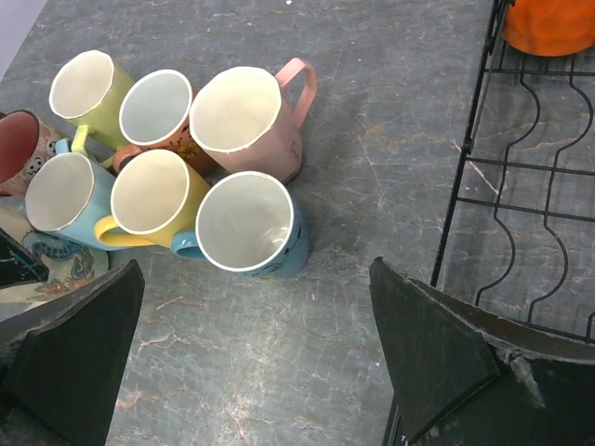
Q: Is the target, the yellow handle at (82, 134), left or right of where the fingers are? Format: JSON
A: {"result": "left"}
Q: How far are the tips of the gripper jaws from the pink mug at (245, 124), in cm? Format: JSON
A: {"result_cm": 25.0}
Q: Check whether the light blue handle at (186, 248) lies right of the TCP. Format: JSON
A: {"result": false}
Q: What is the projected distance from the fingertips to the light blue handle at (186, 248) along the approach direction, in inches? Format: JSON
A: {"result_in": 4.7}
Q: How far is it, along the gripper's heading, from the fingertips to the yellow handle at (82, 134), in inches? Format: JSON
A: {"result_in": 9.8}
